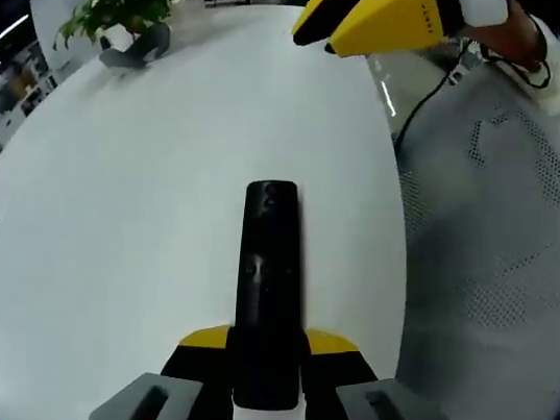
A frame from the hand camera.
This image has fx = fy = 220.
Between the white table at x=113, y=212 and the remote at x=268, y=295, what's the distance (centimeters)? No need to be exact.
Approximately 16 cm
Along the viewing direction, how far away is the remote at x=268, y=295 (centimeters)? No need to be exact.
Approximately 11 cm
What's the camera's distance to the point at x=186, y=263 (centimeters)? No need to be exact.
Approximately 14 cm
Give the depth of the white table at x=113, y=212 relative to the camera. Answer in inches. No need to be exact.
Approximately 6 in
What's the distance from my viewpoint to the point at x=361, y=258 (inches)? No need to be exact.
Approximately 6 in
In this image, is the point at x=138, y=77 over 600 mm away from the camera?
No
